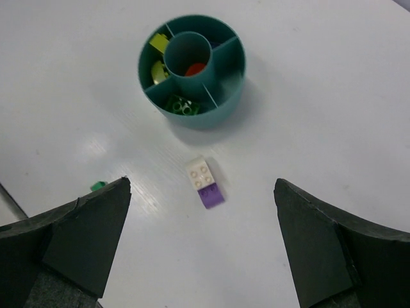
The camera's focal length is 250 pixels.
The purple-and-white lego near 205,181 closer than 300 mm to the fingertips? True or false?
true
